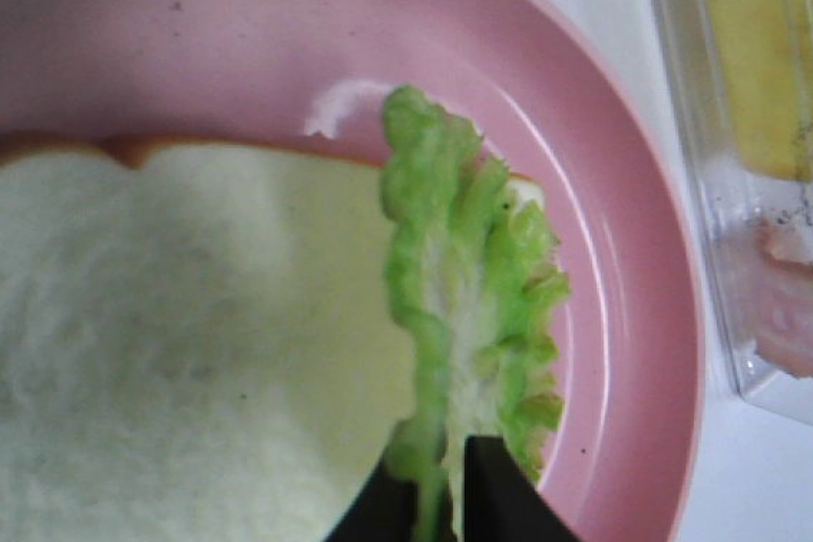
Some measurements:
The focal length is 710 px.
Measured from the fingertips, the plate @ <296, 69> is 4 in away.
